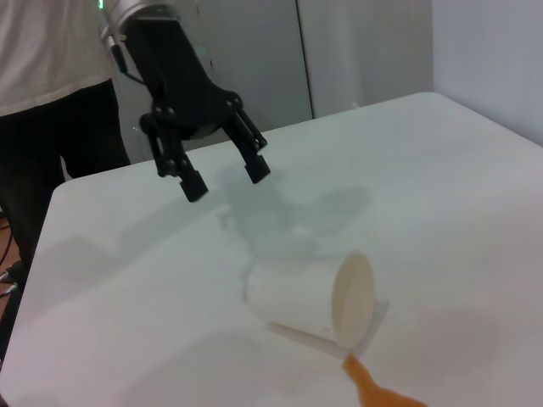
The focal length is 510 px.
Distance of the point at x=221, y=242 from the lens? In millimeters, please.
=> 548 millimeters.
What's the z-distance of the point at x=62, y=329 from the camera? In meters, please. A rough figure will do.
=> 0.46 meters.
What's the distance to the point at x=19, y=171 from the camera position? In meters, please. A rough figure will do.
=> 1.06 meters.
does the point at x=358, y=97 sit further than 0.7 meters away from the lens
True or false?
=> True.
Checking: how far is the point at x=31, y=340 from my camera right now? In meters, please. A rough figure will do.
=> 0.46 meters.
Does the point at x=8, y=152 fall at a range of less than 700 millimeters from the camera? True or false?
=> False.
